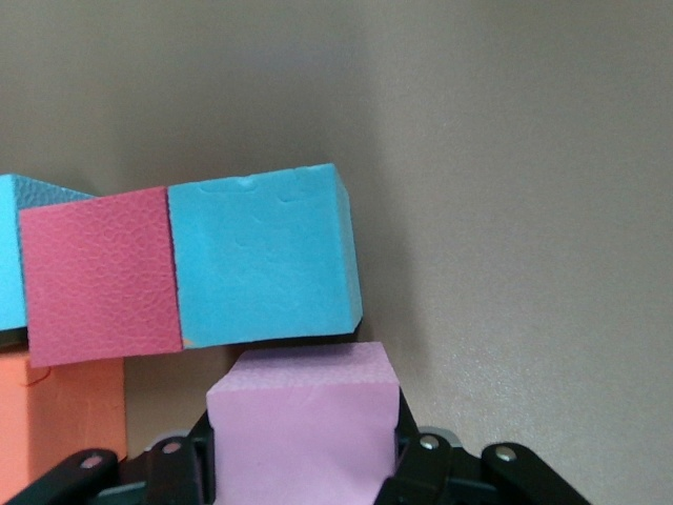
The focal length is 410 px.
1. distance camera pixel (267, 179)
140 millimetres
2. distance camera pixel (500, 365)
185 millimetres
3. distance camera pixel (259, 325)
138 millimetres
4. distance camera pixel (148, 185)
211 millimetres
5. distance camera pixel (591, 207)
184 millimetres
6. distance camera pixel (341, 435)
120 millimetres
